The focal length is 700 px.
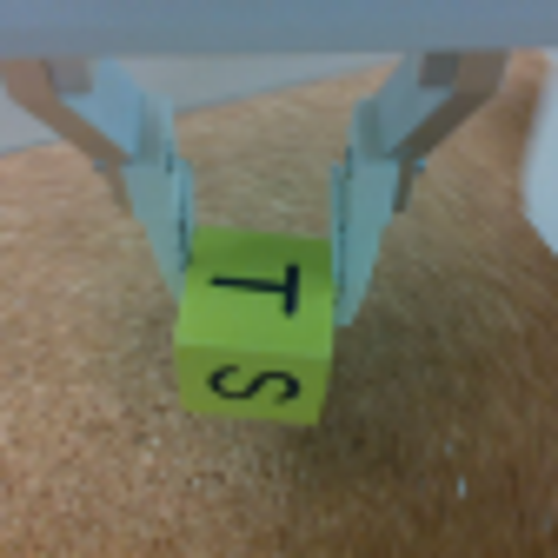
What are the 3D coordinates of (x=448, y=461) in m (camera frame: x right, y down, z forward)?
(0.052, 0.059, 0.225)

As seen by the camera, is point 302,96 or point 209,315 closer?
point 209,315

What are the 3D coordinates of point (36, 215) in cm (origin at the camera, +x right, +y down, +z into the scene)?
(-10.4, -2.7, 29.2)

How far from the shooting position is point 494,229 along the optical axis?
0.941 ft

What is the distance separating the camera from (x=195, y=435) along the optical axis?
231 mm

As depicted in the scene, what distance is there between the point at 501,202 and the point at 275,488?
6.14 inches

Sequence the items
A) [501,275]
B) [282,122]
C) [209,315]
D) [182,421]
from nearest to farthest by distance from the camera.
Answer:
[209,315] → [182,421] → [501,275] → [282,122]

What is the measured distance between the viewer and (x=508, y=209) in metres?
0.294

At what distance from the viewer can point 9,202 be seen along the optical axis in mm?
297

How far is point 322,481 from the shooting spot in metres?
0.221

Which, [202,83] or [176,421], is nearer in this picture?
[176,421]

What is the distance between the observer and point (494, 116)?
1.083ft

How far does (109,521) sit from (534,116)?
10.05 inches

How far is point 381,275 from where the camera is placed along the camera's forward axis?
272 mm

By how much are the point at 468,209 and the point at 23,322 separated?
18.2 cm

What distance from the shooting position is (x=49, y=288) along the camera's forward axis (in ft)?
0.881

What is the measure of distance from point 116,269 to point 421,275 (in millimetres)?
120

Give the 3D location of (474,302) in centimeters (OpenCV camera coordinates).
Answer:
(7.1, 0.9, 26.4)

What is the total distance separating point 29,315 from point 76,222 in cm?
4.8

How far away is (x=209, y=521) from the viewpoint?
0.702 ft

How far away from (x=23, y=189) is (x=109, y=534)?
0.519ft

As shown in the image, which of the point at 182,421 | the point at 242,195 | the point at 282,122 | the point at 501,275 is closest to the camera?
the point at 182,421
